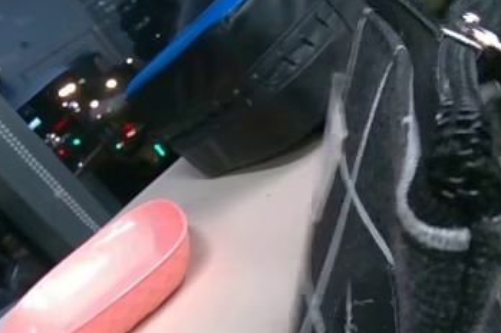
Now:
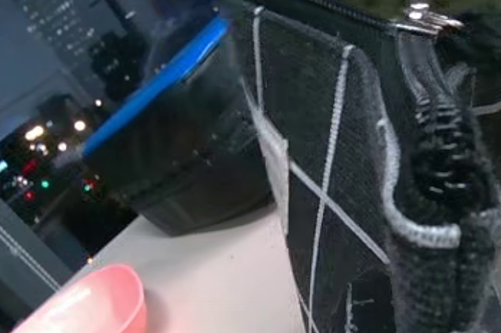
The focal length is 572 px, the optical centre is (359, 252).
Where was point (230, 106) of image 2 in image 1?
[271, 46]
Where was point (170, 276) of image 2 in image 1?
[209, 213]
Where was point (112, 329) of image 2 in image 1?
[156, 258]
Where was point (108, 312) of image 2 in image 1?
[151, 243]
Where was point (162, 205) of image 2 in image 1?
[203, 146]
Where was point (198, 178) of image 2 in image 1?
[238, 119]
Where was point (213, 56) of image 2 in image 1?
out of view
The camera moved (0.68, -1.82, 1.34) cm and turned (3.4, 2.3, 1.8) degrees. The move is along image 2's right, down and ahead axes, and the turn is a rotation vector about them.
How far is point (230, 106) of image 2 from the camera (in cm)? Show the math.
Same point in image 1: (271, 46)
Lens distortion: small
With the camera's turn undone = (271, 46) rotated by (-3.4, -2.3, -1.8) degrees = (243, 85)
Disparity in y = 85 - 106 = -21 px
Pixels from centre = 85 - 252 = -167 px
Depth = (focal length × move down - pixels from centre × move ahead) / disparity = (572 × (-1.82) - (-167) × 1.34) / (-21) = (-1041.04 - (-223.78)) / (-21) = -817.26 / (-21) = 38.9 cm
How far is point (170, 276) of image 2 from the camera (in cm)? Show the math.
Same point in image 1: (209, 213)
Lens distortion: small
With the camera's turn undone = (209, 213) rotated by (-3.4, -2.3, -1.8) degrees = (184, 252)
Disparity in y = 252 - 276 = -24 px
Pixels from centre = 252 - 252 = 0 px
Depth = (focal length × move down - pixels from centre × move ahead) / disparity = (572 × (-1.82) - 0 × 1.34) / (-24) = (-1041.04 - 0) / (-24) = -1041.04 / (-24) = 43.4 cm
